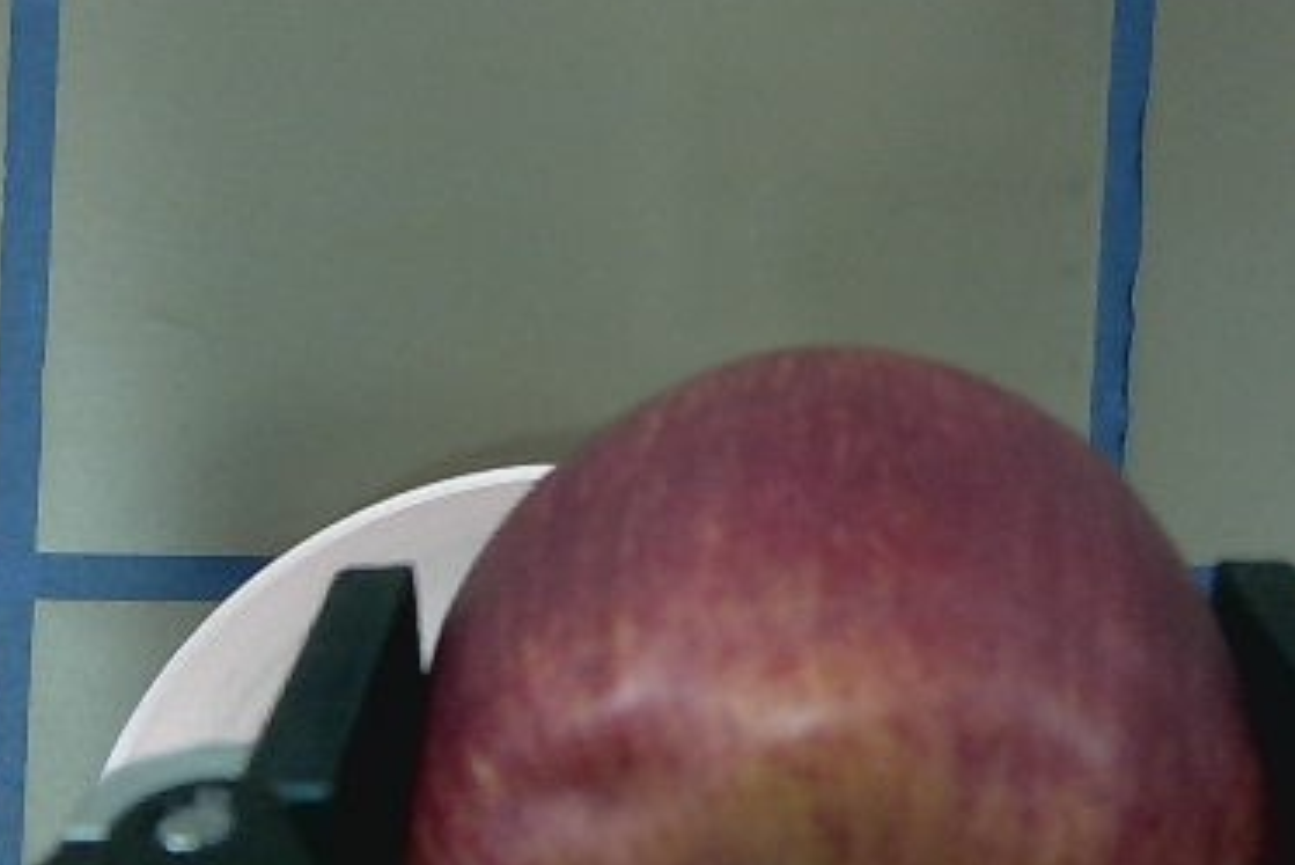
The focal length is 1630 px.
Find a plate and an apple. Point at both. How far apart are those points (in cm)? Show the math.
Plate: at (206, 699), depth: about 32.8 cm
Apple: at (841, 769), depth: about 11.3 cm
Difference across the image: about 12.2 cm
Depth difference = 32.8 - 11.3 = 21.5 cm
Straight-line distance = sqrt(difference across the image^2 + depth difference^2) = sqrt(12.2^2 + 21.5^2) = 24.7 cm
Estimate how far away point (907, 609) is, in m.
0.120
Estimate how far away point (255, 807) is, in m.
0.107
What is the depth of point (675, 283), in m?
0.362
